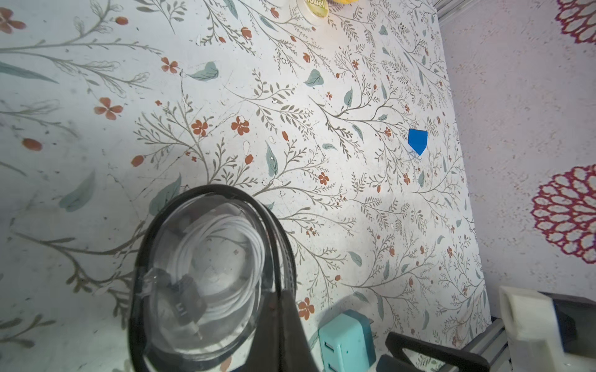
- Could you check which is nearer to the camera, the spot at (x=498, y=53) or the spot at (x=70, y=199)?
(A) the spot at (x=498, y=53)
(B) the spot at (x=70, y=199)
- (B)
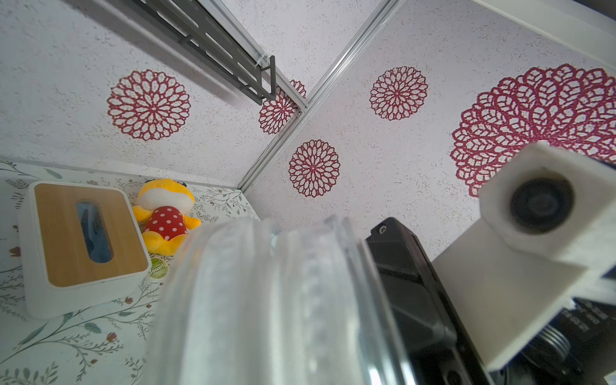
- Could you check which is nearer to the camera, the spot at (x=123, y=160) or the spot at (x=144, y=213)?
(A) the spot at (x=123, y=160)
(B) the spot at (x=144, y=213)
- (B)
